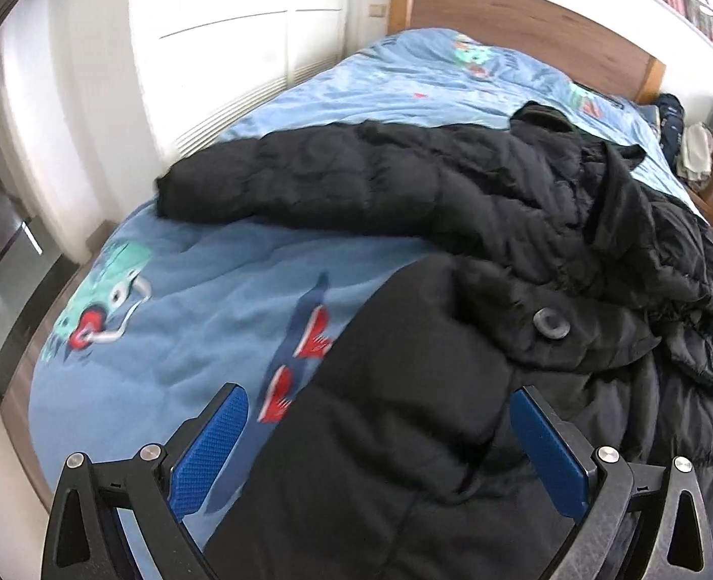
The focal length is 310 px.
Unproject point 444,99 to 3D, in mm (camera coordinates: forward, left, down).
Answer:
(653, -213, -480)

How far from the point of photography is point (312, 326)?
26.7 centimetres

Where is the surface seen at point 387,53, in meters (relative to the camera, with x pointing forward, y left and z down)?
(0.982, -0.103, -0.944)

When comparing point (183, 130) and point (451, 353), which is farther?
point (183, 130)

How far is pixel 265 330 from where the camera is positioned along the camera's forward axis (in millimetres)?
264

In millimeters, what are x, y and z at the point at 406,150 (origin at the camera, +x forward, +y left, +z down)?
(333, -56, -162)

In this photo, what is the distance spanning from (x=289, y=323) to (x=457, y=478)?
18.4 cm

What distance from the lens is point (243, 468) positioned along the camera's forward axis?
197mm

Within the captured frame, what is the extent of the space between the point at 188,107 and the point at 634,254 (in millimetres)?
986

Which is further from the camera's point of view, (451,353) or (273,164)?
(273,164)

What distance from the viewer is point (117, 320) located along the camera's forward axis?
10.63 inches

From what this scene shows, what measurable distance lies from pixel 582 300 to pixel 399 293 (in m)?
0.169

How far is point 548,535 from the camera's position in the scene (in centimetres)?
11.0

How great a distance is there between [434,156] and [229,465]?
375 mm

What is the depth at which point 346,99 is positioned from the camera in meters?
0.599

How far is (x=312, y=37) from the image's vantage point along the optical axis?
1093 millimetres

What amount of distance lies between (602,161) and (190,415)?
0.666m

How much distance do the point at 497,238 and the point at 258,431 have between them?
260 mm

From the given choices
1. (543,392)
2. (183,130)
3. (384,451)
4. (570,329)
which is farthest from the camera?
(183,130)

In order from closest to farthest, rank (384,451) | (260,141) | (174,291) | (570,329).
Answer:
(384,451) → (570,329) → (174,291) → (260,141)

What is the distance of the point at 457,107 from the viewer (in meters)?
0.609

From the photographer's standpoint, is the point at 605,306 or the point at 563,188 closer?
the point at 605,306

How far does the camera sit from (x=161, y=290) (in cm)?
29.2
